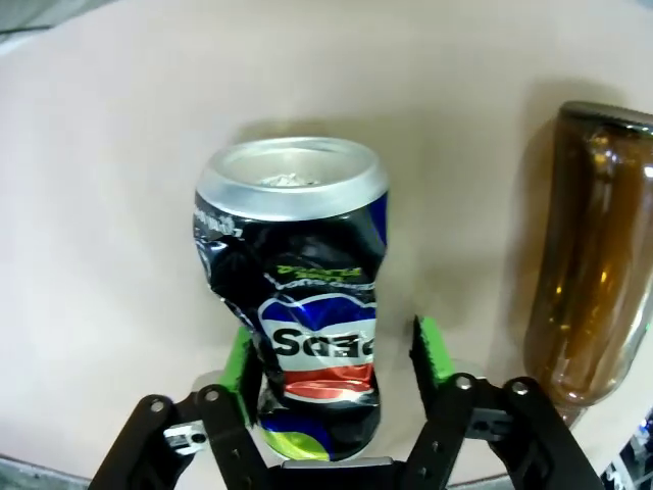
Q: I need to know if the spot at pixel x=399, y=261 is closer than 22 centimeters to the camera.
A: Yep.
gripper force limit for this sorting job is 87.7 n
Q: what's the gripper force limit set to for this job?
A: the gripper force limit is 87.7 n.
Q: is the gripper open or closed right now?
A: the gripper is open, with its fingers spread apart.
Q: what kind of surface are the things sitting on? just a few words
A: a plain, pale, round-edged surface
Q: What distance is the tabletop @ x=122, y=204 from the camera at in cm?
A: Roughly 12.4 centimeters.
Q: What's the depth to the brown bottle @ x=592, y=264 in cm?
A: Roughly 9.9 centimeters.
Q: please estimate depth for the dark blue can @ x=306, y=296
Answer in cm.
A: Roughly 9.6 centimeters.
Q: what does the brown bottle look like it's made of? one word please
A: glass
